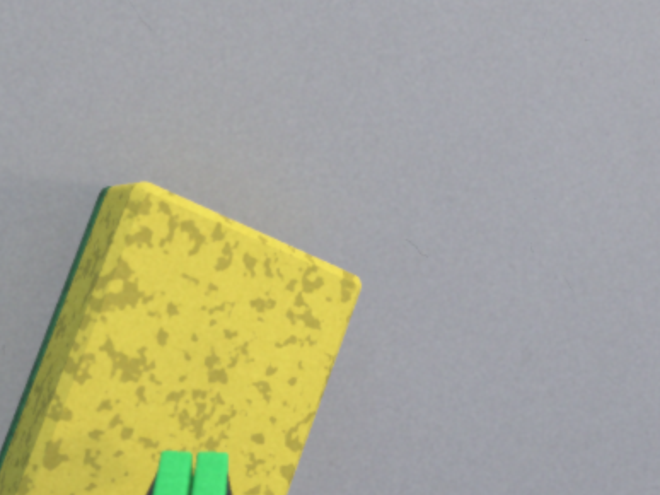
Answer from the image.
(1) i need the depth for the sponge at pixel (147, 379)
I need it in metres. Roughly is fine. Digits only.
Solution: 0.14
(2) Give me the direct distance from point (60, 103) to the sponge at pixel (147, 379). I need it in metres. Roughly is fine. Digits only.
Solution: 0.06
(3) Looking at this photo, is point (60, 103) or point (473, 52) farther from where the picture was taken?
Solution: point (473, 52)
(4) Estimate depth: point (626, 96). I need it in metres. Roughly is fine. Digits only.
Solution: 0.25
